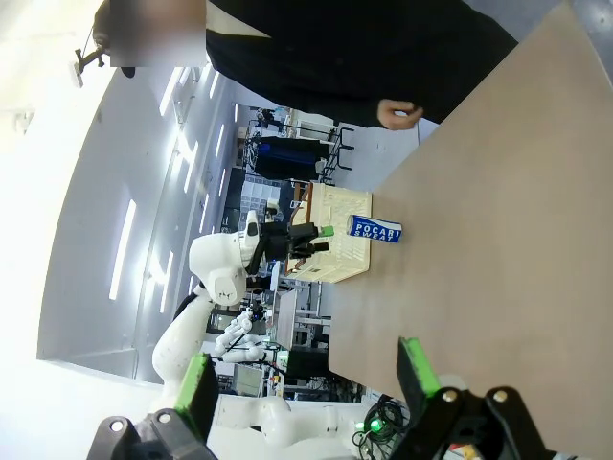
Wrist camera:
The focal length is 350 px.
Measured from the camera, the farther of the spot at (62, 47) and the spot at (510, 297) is the spot at (62, 47).
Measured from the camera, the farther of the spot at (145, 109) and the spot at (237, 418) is the spot at (145, 109).
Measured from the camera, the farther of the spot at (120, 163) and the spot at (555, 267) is the spot at (120, 163).
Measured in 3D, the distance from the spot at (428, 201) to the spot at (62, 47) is 297.5 cm.
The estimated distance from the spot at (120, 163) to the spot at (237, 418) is 269.6 cm.
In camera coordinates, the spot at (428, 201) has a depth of 72.4 cm.
